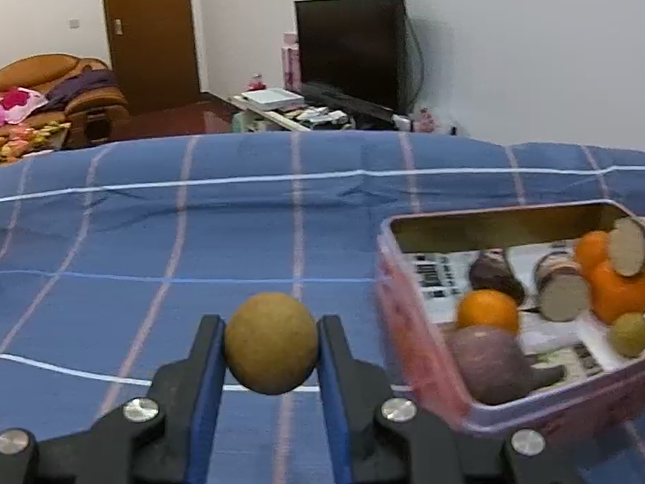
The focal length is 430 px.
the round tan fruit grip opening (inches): 0.9
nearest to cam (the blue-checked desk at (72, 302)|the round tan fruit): round tan fruit
